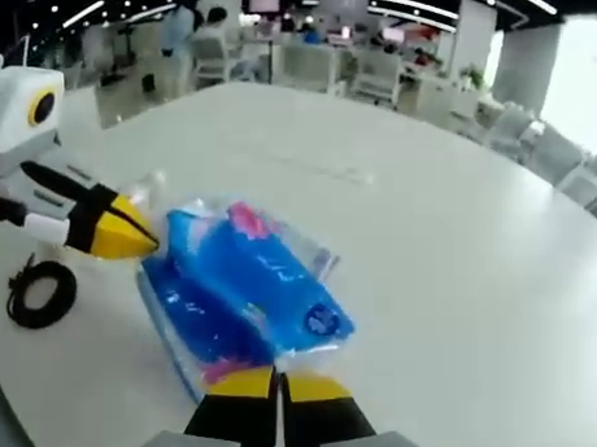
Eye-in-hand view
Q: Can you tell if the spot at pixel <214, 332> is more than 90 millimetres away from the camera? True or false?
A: true
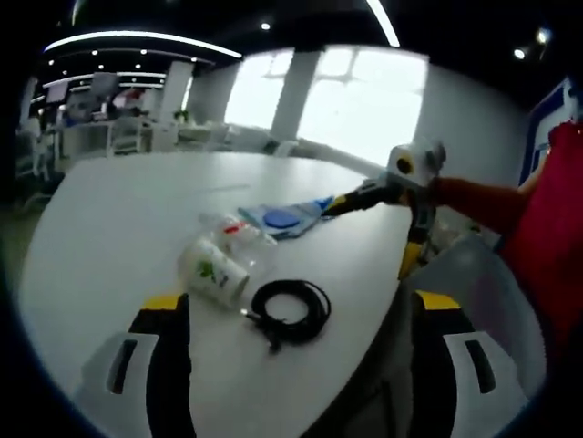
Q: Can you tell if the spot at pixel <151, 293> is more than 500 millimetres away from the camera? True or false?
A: false
